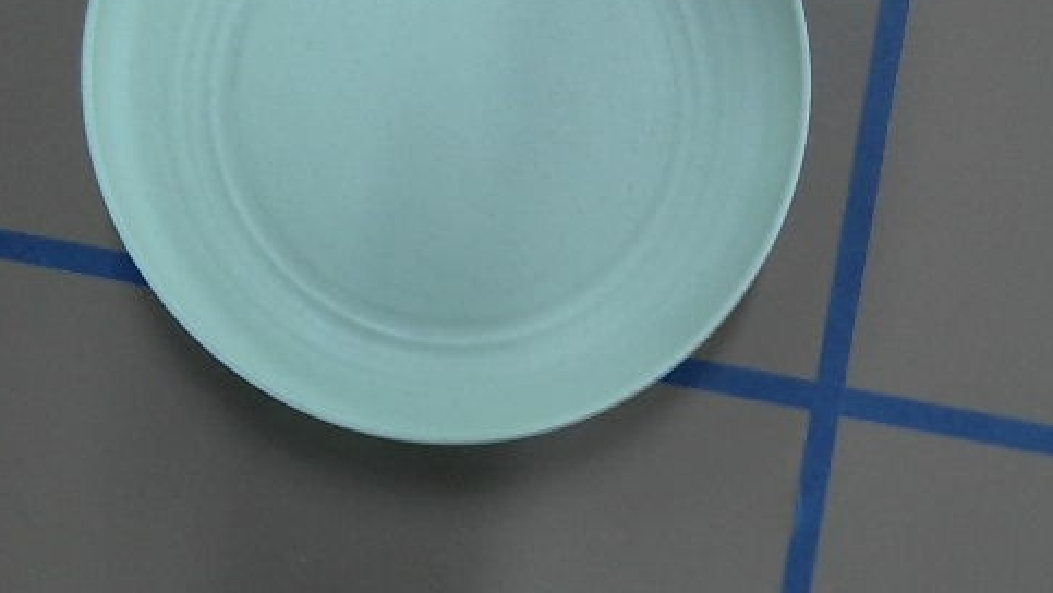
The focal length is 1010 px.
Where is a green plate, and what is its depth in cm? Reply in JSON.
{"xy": [450, 101], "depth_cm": 34.4}
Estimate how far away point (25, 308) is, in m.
0.34
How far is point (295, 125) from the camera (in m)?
0.34
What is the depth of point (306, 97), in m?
0.34
